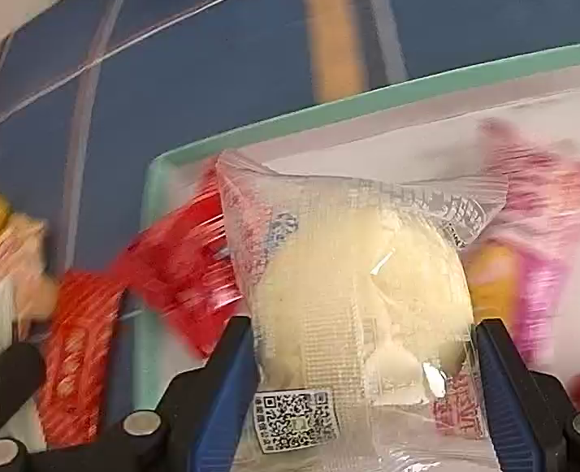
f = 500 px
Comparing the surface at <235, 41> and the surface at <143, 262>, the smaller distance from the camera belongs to the surface at <143, 262>.
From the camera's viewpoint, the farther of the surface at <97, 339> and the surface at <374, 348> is the surface at <97, 339>.
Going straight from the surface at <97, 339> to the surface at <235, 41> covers 21.3 centimeters.
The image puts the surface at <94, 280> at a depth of 29.9 centimeters.
